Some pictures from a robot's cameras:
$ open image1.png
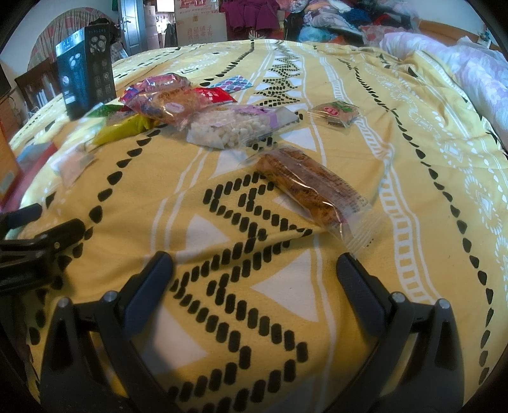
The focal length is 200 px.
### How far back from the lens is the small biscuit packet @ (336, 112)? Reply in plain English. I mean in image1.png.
I'd estimate 0.197 m.

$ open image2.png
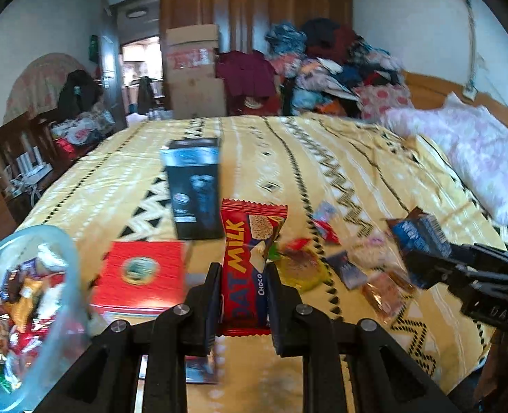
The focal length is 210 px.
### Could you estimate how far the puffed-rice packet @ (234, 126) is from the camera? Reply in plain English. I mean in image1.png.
It's about 0.159 m away.

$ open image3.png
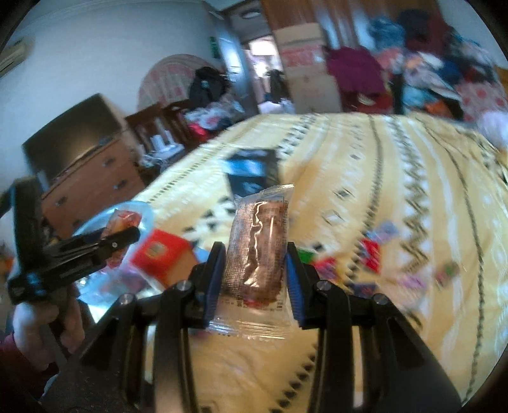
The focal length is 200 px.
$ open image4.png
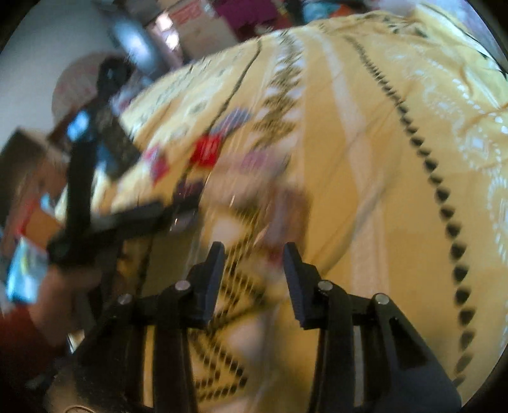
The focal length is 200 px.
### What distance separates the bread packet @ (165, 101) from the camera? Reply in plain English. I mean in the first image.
The depth is 0.171 m.

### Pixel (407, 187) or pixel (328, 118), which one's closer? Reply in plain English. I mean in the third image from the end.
It looks like pixel (407, 187) is nearer.

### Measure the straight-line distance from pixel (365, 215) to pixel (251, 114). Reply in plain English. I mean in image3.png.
It's about 2.380 m.

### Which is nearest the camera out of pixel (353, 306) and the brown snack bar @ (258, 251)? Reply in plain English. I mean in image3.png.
Going with pixel (353, 306).

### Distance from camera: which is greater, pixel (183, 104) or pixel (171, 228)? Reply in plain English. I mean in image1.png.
Pixel (183, 104) is deeper.

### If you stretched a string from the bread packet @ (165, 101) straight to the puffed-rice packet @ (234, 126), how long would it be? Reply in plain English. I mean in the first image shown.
My estimate is 0.087 m.

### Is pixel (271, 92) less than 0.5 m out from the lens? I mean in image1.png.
yes

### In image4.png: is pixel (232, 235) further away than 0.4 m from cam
no

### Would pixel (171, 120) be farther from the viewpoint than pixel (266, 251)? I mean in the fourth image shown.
yes

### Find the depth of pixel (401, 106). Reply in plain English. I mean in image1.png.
Depth: 0.254 m.

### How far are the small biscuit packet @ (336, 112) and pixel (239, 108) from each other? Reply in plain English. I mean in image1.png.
~0.114 m

